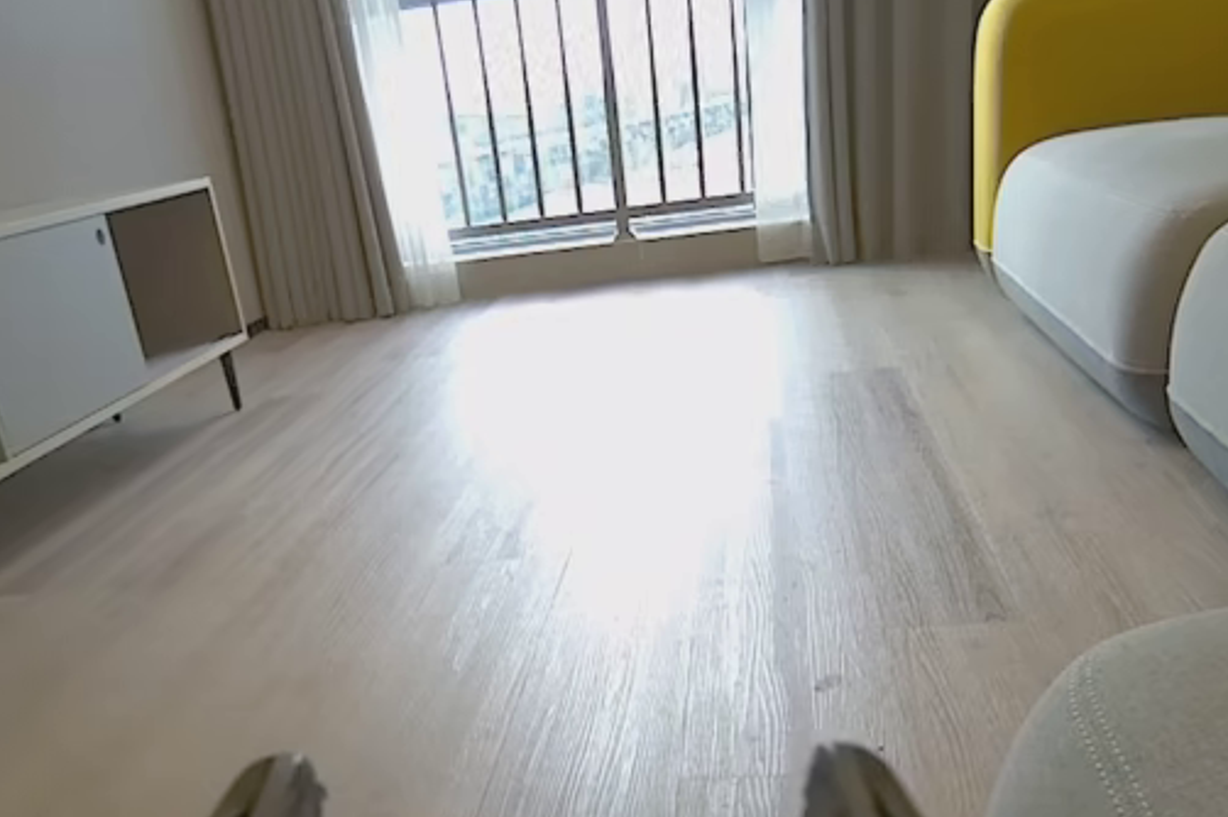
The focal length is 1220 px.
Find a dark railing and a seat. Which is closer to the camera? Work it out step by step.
Dark railing: at (580, 33), depth ≈ 351.7 cm
Seat: at (1124, 196), depth ≈ 175.3 cm
Comparison: 175.3 < 351.7
Answer: seat
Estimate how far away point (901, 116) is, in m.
3.350
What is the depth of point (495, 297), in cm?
365.3
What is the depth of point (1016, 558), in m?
1.427
